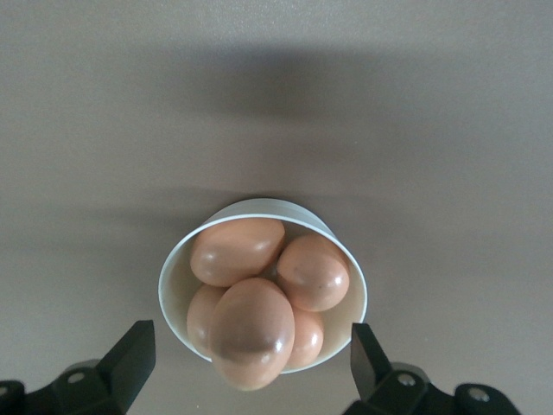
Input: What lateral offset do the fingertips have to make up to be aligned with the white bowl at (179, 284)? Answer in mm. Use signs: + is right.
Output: -49
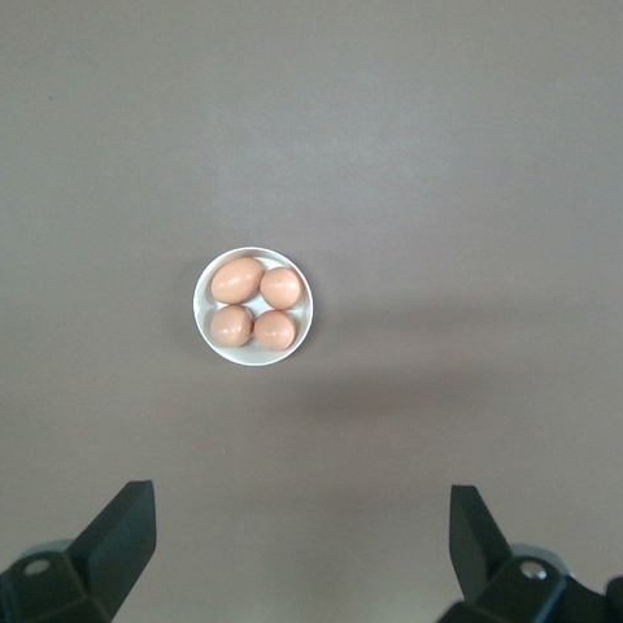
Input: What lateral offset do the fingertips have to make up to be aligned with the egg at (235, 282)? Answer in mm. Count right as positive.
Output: -90
